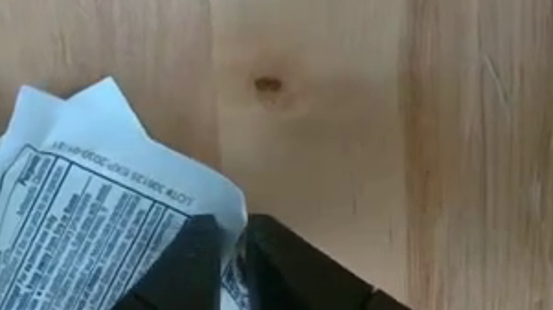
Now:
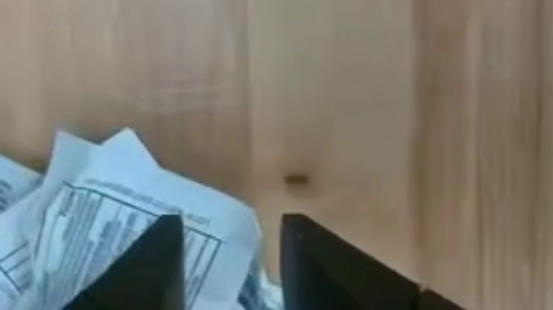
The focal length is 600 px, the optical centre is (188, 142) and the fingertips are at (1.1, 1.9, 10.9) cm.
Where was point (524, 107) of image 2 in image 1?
out of view
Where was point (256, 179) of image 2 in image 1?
[219, 87]
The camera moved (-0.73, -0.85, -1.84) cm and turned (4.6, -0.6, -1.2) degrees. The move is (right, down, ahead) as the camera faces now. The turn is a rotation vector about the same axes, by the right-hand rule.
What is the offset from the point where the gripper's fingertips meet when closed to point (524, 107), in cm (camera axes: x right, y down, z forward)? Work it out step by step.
Match in image 1: out of view, so can't triangulate
Estimated depth: about 11.3 cm
Right of the camera = (x - centre x) * depth / focal length = (524 - 188) * 11.3 / 600 = 6.3 cm
Down from the camera = (y - centre y) * depth / focal length = (107 - 142) * 11.3 / 600 = -0.7 cm
Offset = (right, down, depth) - fingertips = (6.3, -0.7, 11.3) - (1.1, 1.9, 10.9) = (5.2, -2.6, 0.4) cm
Would closing now pinch that exact spot? no
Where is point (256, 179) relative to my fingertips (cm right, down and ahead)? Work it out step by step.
Match in image 1: (219, 87)
Lens distortion: small
Corrected for the turn = (219, 87) rotated by (-4.6, 0.6, 1.2) degrees = (226, 136)
Disparity in y = 136 - 179 = -43 px
Pixels from centre = 136 - 142 = -6 px
Depth = (focal length * move down - pixels from centre * move ahead) / disparity = (600 * (-0.85) - (-6) * (-1.84)) / (-43) = (-510 - 11.04) / (-43) = -521.04 / (-43) = 12.1 cm
Right of the camera = (x - centre x) * depth / focal length = (256 - 188) * 12.1 / 600 = 1.4 cm
Down from the camera = (y - centre y) * depth / focal length = (179 - 142) * 12.1 / 600 = 0.7 cm
Offset = (right, down, depth) - fingertips = (1.4, 0.7, 12.1) - (1.1, 1.9, 10.9) = (0.3, -1.2, 1.2) cm
Would closing now pinch that exact spot? no
